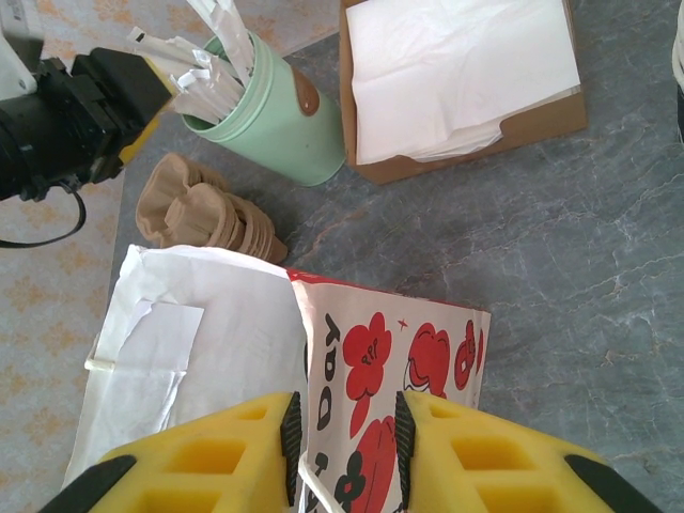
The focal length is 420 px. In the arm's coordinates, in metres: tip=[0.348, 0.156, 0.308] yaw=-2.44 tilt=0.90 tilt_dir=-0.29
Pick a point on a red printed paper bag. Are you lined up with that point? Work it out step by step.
Red printed paper bag: at (378, 344)
Where the gripper would land if it went straight down: (555, 377)
Gap right in the picture ≈ -0.045 m
Gap up in the picture ≈ 0.018 m
Picture right, in the arm's axes = (cos(yaw), sin(yaw)) = (cos(-2.44), sin(-2.44)) = (-0.764, -0.645)
Picture up, in the arm's axes = (-sin(yaw), cos(yaw)) = (0.645, -0.764)
Move = gap right × picture right + gap up × picture up = -0.045 × (-0.764, -0.645) + 0.018 × (0.645, -0.764) = (0.046, 0.015) m
Goal = tip + move = (0.348, 0.156) + (0.046, 0.015) = (0.394, 0.171) m
Length of the move = √(0.046² + 0.015²) = 0.048 m
Lined up (within 0.02 m)? 0.048 ≥ 0.02, so no
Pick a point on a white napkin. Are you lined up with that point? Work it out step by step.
White napkin: at (445, 66)
Where the gripper would land if it went straight down: (555, 377)
Gap right in the picture ≈ -0.054 m
Gap up in the picture ≈ 0.276 m
Picture right, in the arm's axes = (cos(yaw), sin(yaw)) = (cos(-2.44), sin(-2.44)) = (-0.764, -0.645)
Picture up, in the arm's axes = (-sin(yaw), cos(yaw)) = (0.645, -0.764)
Move = gap right × picture right + gap up × picture up = -0.054 × (-0.764, -0.645) + 0.276 × (0.645, -0.764) = (0.219, -0.176) m
Goal = tip + move = (0.348, 0.156) + (0.219, -0.176) = (0.567, -0.020) m
Length of the move = √(0.219² + (-0.176)²) = 0.281 m
Lined up (within 0.02 m)? 0.281 ≥ 0.02, so no
